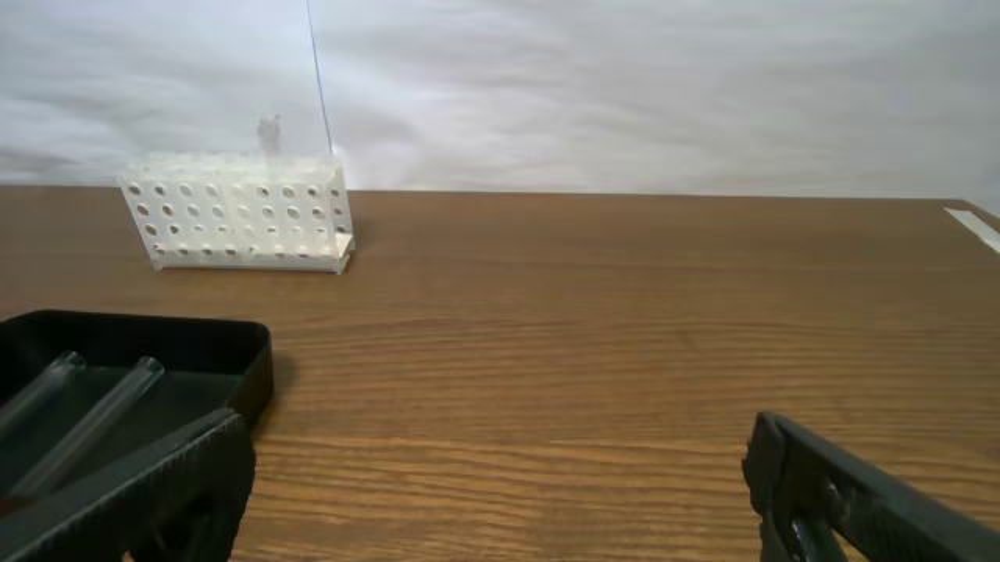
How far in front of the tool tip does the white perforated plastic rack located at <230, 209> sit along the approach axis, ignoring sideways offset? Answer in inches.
Approx. 12.7in
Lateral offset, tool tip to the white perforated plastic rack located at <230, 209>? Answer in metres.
0.257m left
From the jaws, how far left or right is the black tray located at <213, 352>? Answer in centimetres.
20.4cm left
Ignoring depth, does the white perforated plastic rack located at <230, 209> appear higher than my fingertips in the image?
Yes
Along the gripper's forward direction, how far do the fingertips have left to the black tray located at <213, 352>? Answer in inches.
Approx. 7.0in
